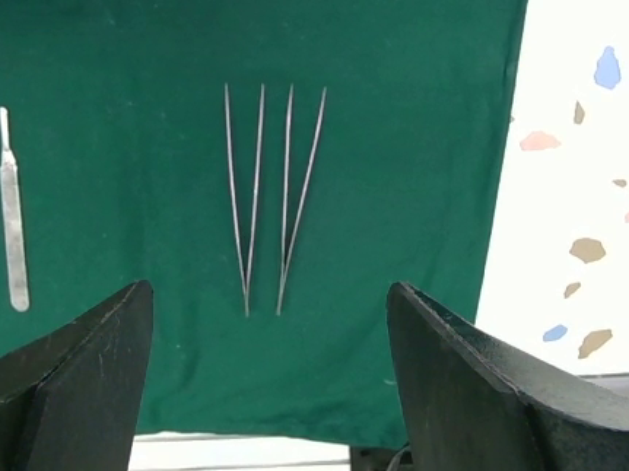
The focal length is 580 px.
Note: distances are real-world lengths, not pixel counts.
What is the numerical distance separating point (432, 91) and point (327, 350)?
16.3 cm

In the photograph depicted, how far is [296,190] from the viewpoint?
0.983ft

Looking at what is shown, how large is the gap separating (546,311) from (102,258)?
0.257m

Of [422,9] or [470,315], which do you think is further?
[470,315]

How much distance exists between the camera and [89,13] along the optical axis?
0.254 m

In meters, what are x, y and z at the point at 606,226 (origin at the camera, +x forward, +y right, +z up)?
(0.317, 0.156, 0.005)

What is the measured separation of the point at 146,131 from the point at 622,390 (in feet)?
1.072

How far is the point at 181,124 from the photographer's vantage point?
0.922 ft

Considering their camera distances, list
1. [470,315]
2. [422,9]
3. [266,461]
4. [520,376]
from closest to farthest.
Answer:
[520,376] < [422,9] < [470,315] < [266,461]

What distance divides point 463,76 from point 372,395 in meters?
0.202

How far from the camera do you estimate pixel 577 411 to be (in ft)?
0.233

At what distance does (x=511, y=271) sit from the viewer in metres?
0.329

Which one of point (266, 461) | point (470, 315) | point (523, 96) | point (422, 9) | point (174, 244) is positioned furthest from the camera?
point (266, 461)

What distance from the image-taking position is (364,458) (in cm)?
38.6

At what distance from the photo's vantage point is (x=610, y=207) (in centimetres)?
31.2

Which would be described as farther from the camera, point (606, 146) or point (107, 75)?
point (606, 146)

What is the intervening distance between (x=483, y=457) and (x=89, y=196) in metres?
0.262

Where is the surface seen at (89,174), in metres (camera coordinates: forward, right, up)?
(0.292, -0.118, 0.032)

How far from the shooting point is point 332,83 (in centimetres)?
27.4

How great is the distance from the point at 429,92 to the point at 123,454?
8.55 inches

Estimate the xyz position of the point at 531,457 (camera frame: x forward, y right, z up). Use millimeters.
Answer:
(70, 26, -26)

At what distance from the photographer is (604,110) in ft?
0.939
